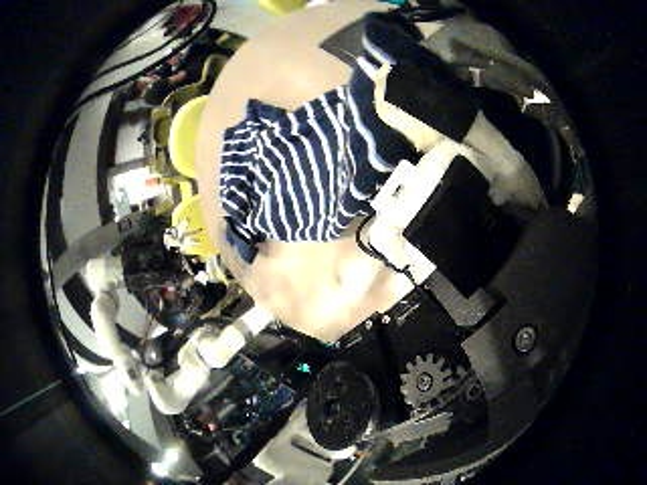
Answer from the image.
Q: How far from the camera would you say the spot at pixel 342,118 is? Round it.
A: approx. 17 centimetres
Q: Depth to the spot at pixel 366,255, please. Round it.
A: approx. 24 centimetres
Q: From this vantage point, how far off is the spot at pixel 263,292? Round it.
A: approx. 45 centimetres
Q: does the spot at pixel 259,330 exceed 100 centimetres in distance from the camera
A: nope
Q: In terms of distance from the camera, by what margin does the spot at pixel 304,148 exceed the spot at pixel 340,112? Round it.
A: approx. 5 centimetres
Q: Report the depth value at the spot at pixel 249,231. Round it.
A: approx. 30 centimetres
